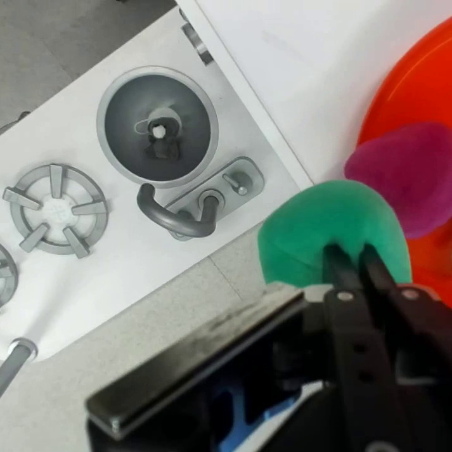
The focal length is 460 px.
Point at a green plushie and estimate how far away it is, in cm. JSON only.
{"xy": [339, 213], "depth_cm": 16.9}
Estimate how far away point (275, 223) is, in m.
0.180
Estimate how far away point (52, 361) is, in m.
1.228
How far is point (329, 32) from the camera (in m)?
0.253
